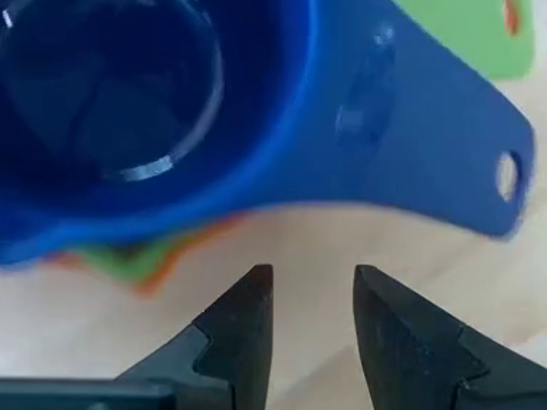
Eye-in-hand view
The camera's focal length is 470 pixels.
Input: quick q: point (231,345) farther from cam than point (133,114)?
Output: nope
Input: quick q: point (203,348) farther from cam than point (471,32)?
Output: nope
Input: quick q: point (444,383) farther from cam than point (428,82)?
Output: nope
